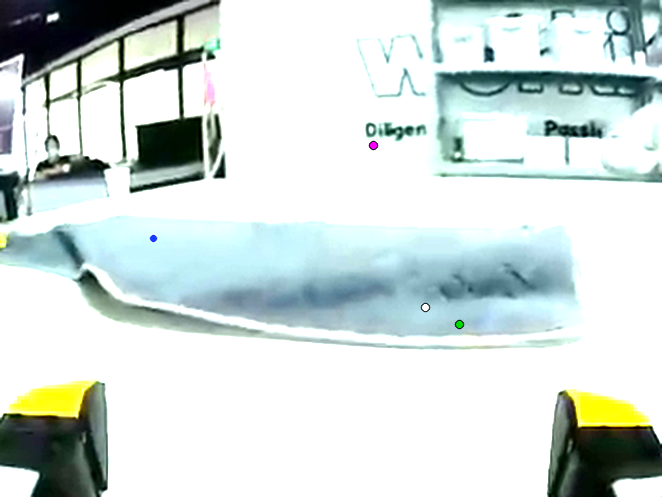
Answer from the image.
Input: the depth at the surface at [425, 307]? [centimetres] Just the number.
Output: 26.7
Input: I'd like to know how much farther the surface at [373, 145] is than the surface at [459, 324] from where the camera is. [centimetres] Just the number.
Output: 265.1
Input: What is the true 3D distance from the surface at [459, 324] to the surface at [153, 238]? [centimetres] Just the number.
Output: 40.7
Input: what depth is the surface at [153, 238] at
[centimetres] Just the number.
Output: 49.4
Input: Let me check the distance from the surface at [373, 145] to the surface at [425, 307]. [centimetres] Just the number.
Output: 275.2
